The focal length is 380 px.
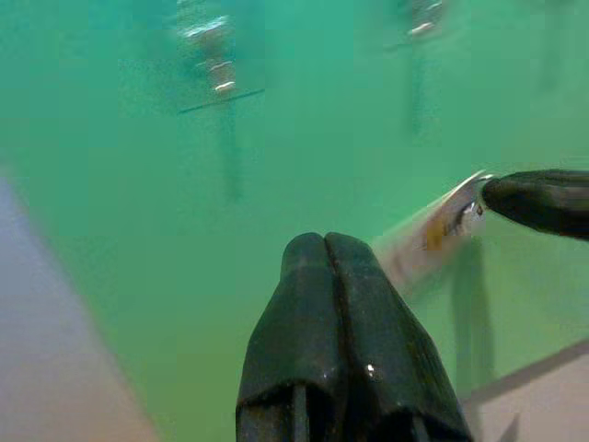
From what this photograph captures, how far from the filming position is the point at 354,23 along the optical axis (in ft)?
0.52

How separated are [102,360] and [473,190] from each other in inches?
8.84

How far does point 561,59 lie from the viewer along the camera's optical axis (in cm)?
19.4

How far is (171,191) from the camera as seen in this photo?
16.7 cm

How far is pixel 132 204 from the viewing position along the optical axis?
165 millimetres

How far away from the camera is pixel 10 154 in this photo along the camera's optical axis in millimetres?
146

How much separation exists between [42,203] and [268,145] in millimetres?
98

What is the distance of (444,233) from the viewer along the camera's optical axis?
0.21 metres

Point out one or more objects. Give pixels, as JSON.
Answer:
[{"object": "keys", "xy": [433, 235]}]

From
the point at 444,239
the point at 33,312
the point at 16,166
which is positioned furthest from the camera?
the point at 444,239

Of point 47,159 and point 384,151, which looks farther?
point 384,151

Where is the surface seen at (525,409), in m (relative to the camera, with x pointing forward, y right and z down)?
(0.373, 0.227, 0.189)

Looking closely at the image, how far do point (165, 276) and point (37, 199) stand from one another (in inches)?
2.50

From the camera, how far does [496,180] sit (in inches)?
7.66

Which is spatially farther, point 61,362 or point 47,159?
point 61,362

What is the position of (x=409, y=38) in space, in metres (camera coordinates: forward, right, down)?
(0.168, 0.050, -0.082)

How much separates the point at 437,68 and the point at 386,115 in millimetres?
32

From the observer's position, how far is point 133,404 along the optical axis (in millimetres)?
223
